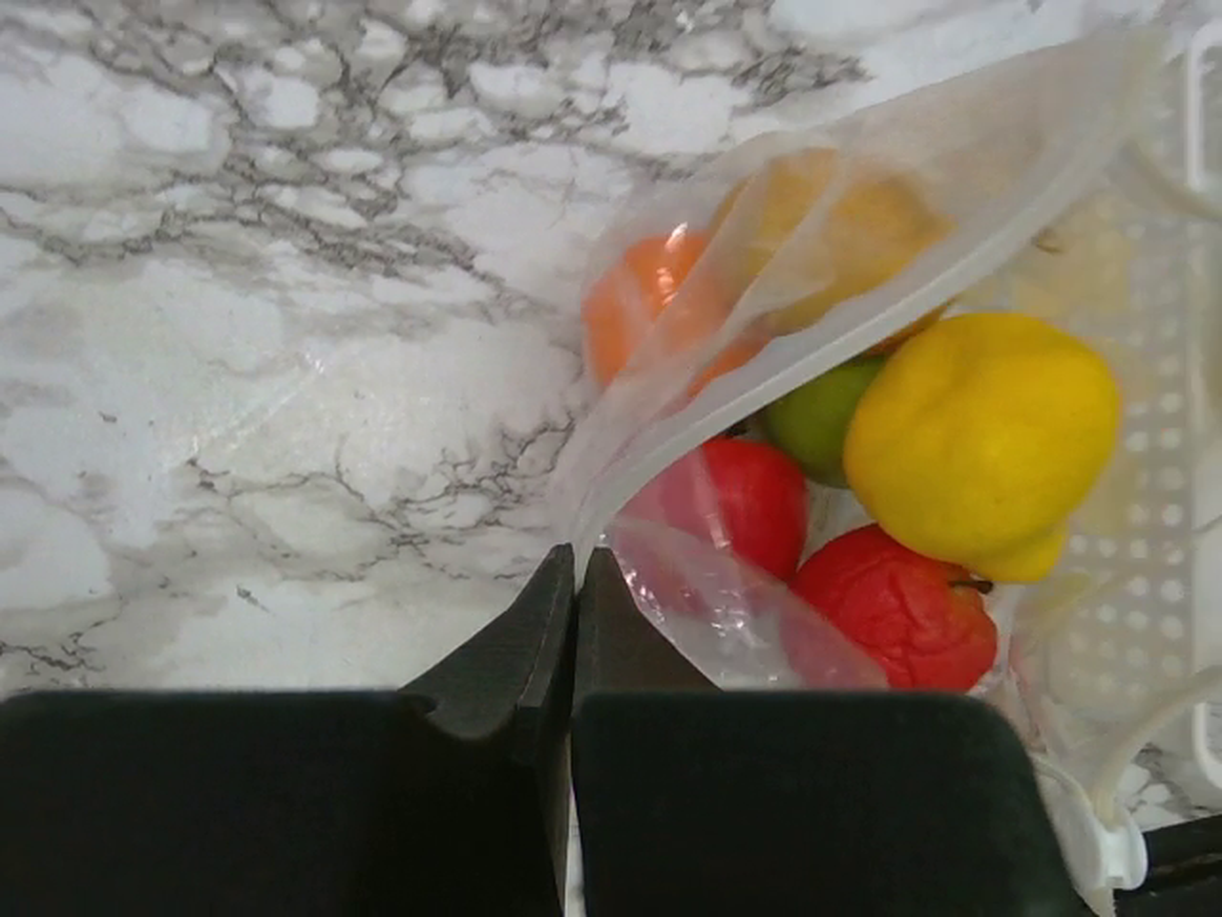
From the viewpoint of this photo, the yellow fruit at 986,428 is 8 inches away.
